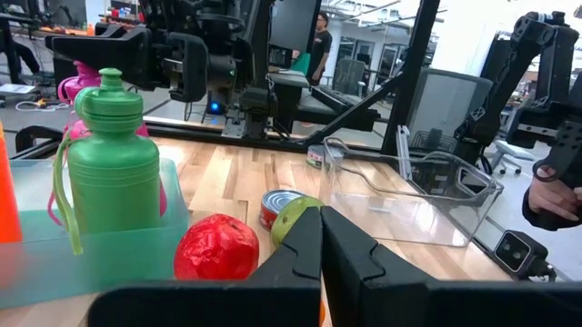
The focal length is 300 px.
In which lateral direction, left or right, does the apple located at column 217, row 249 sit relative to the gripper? left
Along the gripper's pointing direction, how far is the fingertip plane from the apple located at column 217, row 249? approx. 5 inches
